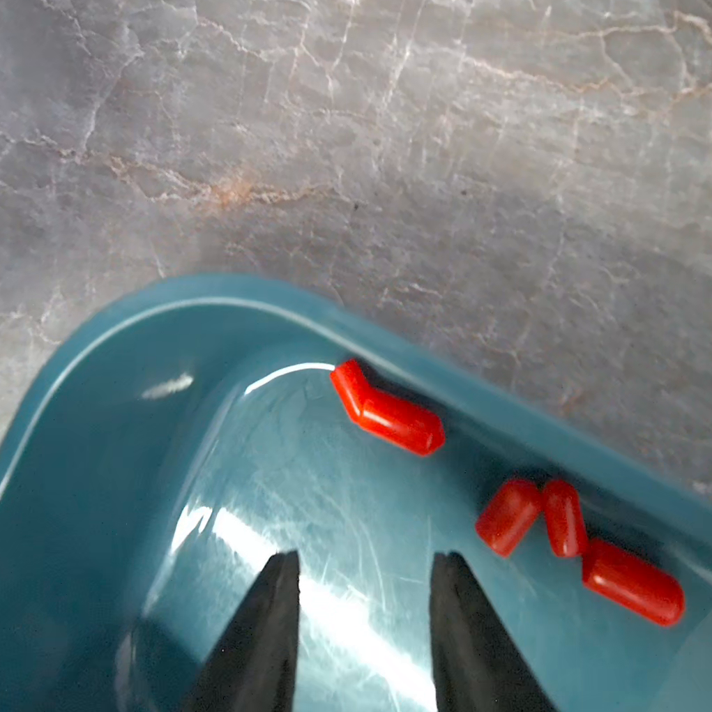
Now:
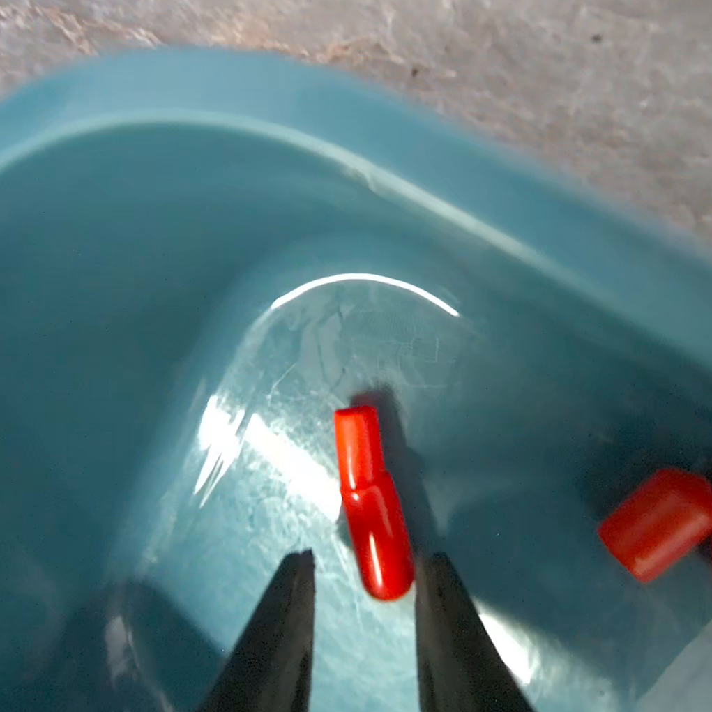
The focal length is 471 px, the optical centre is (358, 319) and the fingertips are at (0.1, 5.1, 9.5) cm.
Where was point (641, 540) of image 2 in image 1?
[499, 529]
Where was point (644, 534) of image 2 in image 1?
[500, 525]
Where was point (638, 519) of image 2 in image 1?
[496, 516]
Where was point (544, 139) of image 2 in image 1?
[436, 249]
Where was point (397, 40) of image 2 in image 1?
[345, 187]
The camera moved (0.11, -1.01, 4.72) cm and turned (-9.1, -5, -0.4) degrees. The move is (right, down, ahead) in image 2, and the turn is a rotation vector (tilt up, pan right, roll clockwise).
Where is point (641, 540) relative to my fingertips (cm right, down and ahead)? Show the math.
Match in image 1: (499, 529)
Lens distortion: small
Corrected for the turn = (499, 529) rotated by (9.1, 5, 0.4) degrees = (535, 450)
Parallax in x = 535 - 641 = -106 px
Pixels from centre = 535 - 358 = 177 px
Depth = (focal length * move right - pixels from centre * move ahead) / parallax = (471 * 0.11 - 177 * 4.72) / (-106) = (51.81 - 835.44) / (-106) = -783.63 / (-106) = 7.4 cm
Right of the camera ~ 4.4 cm
Down from the camera ~ 3.2 cm
From the fingertips = (right, down, depth) - fingertips = (4.4, 3.2, 7.4) - (0.1, 5.1, 9.5) = (4.3, -1.9, -2.1) cm
Between the fingers? no
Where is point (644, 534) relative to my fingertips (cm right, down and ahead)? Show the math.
Match in image 1: (500, 525)
Lens distortion: small
Corrected for the turn = (500, 525) rotated by (9.1, 5, 0.4) degrees = (536, 447)
Parallax in x = 536 - 644 = -108 px
Pixels from centre = 536 - 358 = 178 px
Depth = (focal length * move right - pixels from centre * move ahead) / parallax = (471 * 0.11 - 178 * 4.72) / (-108) = (51.81 - 840.16) / (-108) = -788.35 / (-108) = 7.3 cm
Right of the camera ~ 4.4 cm
Down from the camera ~ 3.1 cm
From the fingertips = (right, down, depth) - fingertips = (4.4, 3.1, 7.3) - (0.1, 5.1, 9.5) = (4.3, -2.0, -2.2) cm
Between the fingers? no
